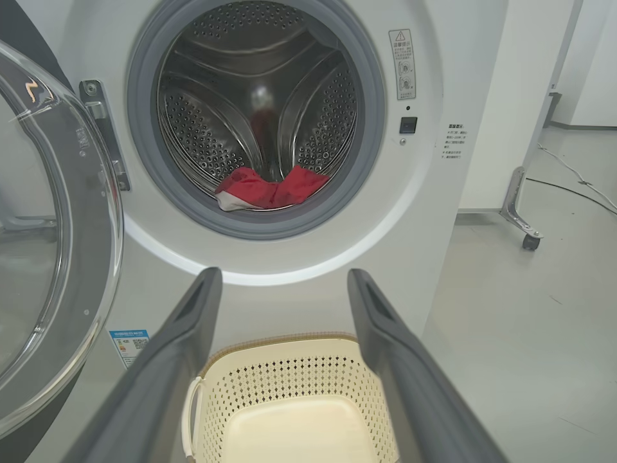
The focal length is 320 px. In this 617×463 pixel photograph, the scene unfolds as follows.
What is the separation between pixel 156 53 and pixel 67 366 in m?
0.325

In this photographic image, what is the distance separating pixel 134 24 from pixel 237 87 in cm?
30.8

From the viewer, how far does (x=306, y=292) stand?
0.504 metres

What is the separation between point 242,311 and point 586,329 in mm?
764

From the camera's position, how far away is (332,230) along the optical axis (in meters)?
0.476

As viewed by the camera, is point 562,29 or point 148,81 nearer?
point 148,81

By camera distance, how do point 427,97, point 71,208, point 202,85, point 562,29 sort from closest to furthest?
1. point 71,208
2. point 427,97
3. point 202,85
4. point 562,29

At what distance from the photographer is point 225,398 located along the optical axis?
489 millimetres

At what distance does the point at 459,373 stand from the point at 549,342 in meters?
0.243

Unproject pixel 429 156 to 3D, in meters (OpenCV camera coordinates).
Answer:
(0.157, -0.098, 0.421)

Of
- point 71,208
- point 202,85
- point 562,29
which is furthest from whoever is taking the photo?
point 562,29

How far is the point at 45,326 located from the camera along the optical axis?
27.9cm

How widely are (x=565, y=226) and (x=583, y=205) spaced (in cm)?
28.6

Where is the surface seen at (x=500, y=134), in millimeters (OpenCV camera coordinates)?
(599, -301, 1002)

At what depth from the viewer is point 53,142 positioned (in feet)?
0.847

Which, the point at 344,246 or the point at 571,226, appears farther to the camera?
the point at 571,226

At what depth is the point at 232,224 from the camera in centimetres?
45.5

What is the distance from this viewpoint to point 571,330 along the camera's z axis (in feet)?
2.357

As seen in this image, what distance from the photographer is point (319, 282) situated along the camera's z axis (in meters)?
0.497

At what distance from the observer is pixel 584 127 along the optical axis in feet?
8.780

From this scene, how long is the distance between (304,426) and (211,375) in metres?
0.173

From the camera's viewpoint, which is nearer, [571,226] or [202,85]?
[202,85]

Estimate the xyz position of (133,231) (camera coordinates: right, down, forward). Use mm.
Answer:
(-243, 1, 425)
